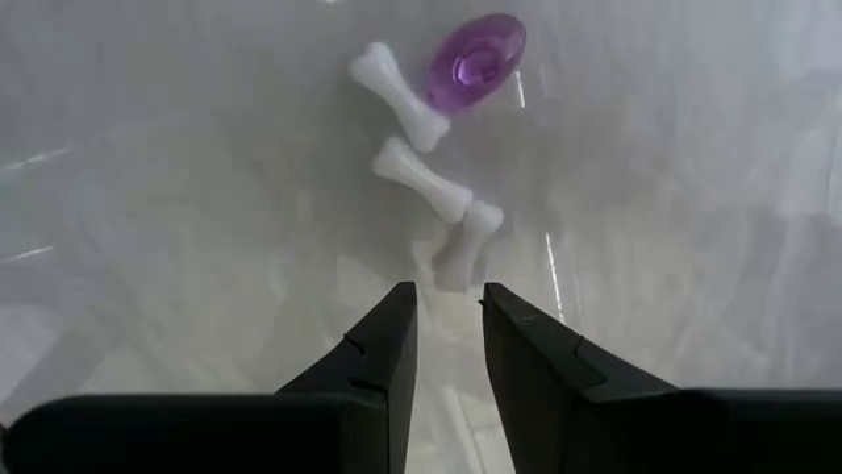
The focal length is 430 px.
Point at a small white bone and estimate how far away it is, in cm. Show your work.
Location: (375, 71)
Endpoints: (364, 54), (438, 139)
Apparent size = sqrt((438 - 364)^2 + (139 - 54)^2) = 113 px
Physical size: about 2.4 cm
Depth = focal length * physical size / apparent size = 430 * 2.4 / 113 = 9.1 cm
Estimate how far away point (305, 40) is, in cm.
8.8
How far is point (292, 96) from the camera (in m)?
0.092
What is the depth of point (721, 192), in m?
0.107
